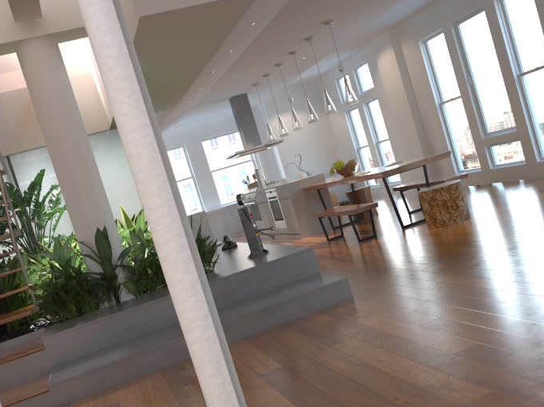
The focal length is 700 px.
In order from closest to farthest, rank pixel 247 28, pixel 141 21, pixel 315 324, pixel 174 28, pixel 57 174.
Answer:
1. pixel 315 324
2. pixel 141 21
3. pixel 174 28
4. pixel 57 174
5. pixel 247 28

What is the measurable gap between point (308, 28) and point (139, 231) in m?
3.55

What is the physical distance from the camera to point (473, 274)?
4.55 meters

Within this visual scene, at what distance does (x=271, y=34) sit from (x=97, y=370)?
4667 mm

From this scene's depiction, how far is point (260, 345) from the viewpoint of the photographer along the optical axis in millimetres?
4410

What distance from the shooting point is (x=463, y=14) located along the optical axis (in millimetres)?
9384

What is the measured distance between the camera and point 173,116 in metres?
11.2

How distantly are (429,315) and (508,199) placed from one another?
419cm

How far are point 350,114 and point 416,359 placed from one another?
37.2 feet

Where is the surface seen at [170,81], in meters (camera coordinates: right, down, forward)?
(-1.07, -1.30, 7.61)

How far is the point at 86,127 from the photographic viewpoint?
993cm

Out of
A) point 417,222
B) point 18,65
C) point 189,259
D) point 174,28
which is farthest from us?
point 18,65

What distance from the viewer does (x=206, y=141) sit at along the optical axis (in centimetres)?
1508

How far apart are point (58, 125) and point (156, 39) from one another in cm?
104

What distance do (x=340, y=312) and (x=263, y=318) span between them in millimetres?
546

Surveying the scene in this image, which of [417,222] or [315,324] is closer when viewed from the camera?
[315,324]

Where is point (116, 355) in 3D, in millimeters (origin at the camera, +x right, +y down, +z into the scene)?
(-1034, 1012, 4745)

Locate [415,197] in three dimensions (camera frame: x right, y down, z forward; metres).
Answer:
(2.34, -0.10, 11.35)

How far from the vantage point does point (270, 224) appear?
1181cm

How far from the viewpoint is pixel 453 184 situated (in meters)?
7.08

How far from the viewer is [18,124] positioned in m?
9.72

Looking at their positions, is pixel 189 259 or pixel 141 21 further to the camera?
pixel 141 21
